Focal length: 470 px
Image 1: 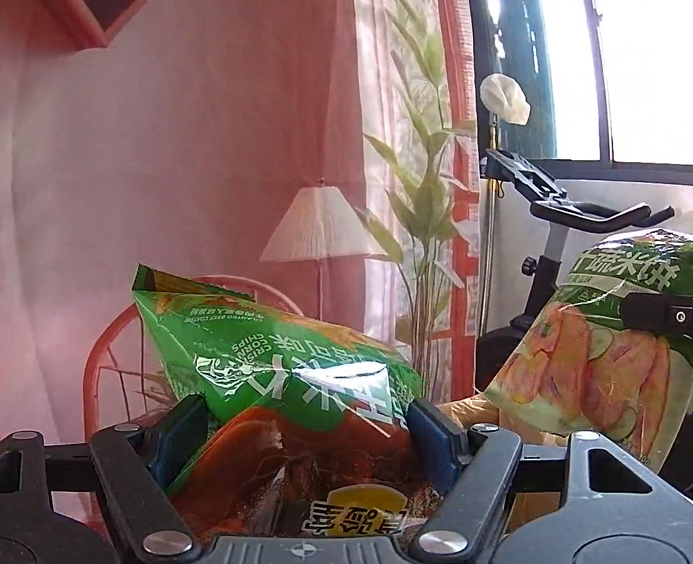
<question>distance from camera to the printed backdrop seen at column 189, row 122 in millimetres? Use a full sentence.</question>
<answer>In this image, the depth of the printed backdrop seen at column 189, row 122 is roughly 597 mm.</answer>
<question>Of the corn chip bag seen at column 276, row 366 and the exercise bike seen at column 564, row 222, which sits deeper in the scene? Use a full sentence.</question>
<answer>Looking at the corn chip bag seen at column 276, row 366 and the exercise bike seen at column 564, row 222, the one further back is the exercise bike.</answer>
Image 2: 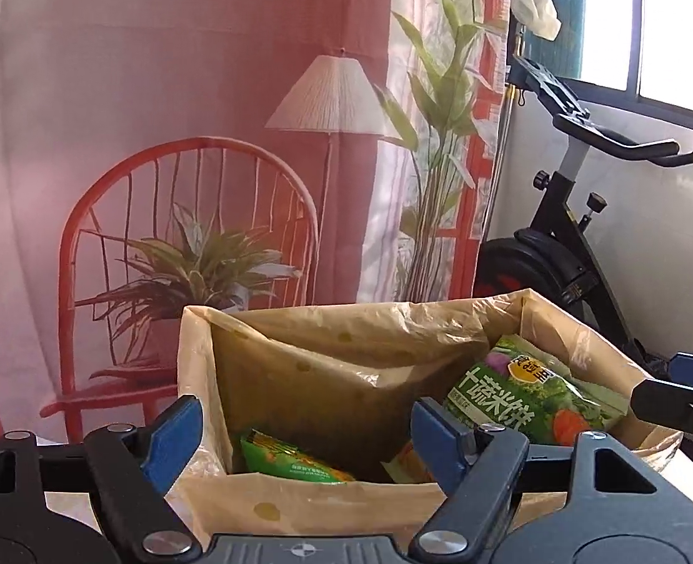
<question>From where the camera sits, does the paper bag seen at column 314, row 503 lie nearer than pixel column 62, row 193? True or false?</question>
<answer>True.</answer>
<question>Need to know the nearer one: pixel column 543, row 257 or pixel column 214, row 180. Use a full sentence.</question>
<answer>Between pixel column 543, row 257 and pixel column 214, row 180, the lens is nearest to pixel column 214, row 180.</answer>
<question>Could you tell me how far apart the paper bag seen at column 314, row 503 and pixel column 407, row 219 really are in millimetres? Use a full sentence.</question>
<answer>The distance of the paper bag seen at column 314, row 503 from pixel column 407, row 219 is about 760 mm.</answer>
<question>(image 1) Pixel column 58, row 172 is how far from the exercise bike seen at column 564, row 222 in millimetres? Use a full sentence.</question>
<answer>The Euclidean distance from the exercise bike seen at column 564, row 222 to pixel column 58, row 172 measures 963 mm.</answer>
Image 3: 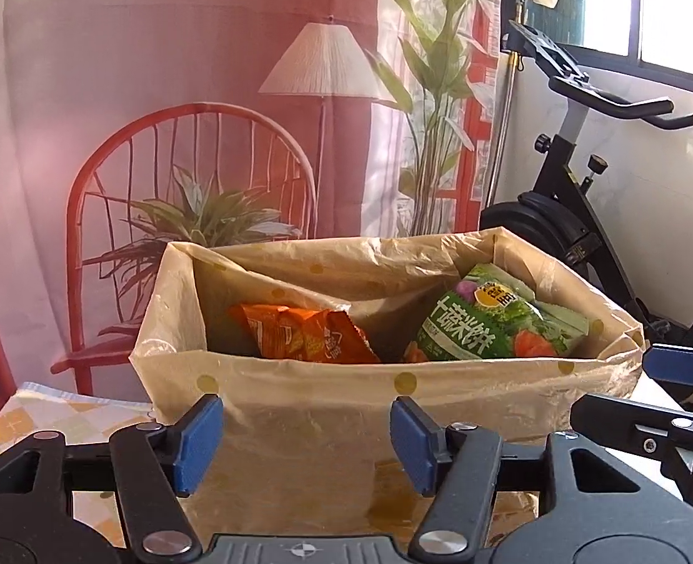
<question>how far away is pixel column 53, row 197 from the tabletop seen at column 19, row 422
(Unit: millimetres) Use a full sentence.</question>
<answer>Going straight from the tabletop seen at column 19, row 422 to pixel column 53, row 197 covers 277 mm.</answer>
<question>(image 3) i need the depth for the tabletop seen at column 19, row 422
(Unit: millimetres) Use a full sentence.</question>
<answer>The photo places the tabletop seen at column 19, row 422 at a depth of 416 mm.</answer>
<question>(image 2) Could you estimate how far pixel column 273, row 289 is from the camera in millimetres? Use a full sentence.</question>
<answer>The camera is separated from pixel column 273, row 289 by 716 mm.</answer>
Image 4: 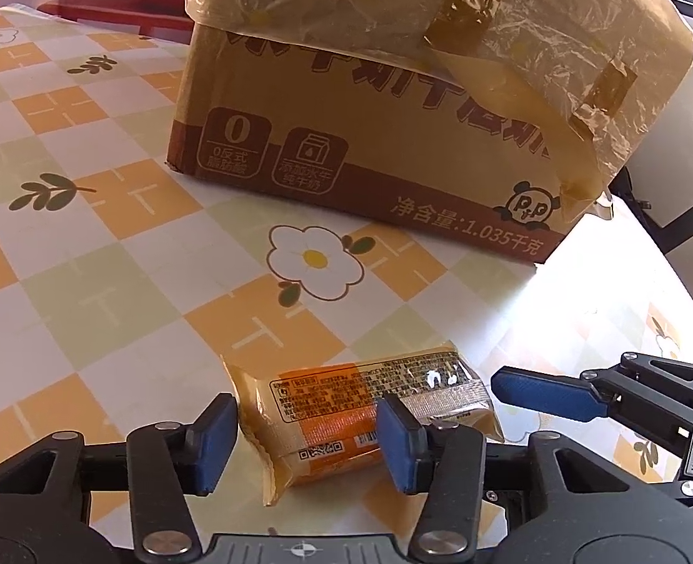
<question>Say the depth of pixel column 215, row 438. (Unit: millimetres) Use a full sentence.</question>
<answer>The depth at pixel column 215, row 438 is 105 mm.</answer>
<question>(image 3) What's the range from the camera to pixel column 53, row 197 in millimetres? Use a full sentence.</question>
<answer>The camera sees pixel column 53, row 197 at a depth of 497 mm.</answer>
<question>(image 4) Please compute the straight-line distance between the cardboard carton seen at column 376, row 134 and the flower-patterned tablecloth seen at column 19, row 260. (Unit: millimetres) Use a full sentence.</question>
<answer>Between the cardboard carton seen at column 376, row 134 and the flower-patterned tablecloth seen at column 19, row 260, the distance is 190 mm.</answer>
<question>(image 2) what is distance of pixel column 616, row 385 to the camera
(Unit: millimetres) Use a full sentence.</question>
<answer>The z-distance from the camera to pixel column 616, row 385 is 285 mm.</answer>
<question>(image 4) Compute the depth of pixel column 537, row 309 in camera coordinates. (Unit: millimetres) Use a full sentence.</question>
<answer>Pixel column 537, row 309 has a depth from the camera of 305 mm.</answer>
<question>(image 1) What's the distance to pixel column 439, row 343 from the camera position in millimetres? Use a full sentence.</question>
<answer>The z-distance from the camera to pixel column 439, row 343 is 1023 mm.</answer>
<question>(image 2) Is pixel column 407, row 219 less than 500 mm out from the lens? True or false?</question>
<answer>False.</answer>
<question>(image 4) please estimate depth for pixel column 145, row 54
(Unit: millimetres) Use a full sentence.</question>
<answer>In camera coordinates, pixel column 145, row 54 has a depth of 343 mm.</answer>
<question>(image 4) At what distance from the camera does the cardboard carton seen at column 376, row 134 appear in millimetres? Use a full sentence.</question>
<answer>The cardboard carton seen at column 376, row 134 appears at a camera distance of 245 mm.</answer>
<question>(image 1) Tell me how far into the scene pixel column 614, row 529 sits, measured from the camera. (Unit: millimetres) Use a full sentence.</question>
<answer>The range from the camera to pixel column 614, row 529 is 58 mm.</answer>
